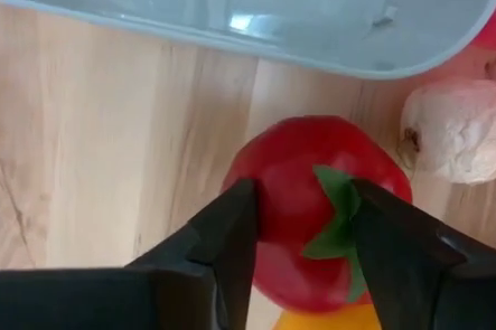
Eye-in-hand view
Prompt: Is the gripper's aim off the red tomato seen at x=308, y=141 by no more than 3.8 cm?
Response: Yes.

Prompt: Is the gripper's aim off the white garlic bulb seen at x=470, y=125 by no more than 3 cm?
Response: No.

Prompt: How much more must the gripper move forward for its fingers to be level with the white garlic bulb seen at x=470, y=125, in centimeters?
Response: 1.6 cm.

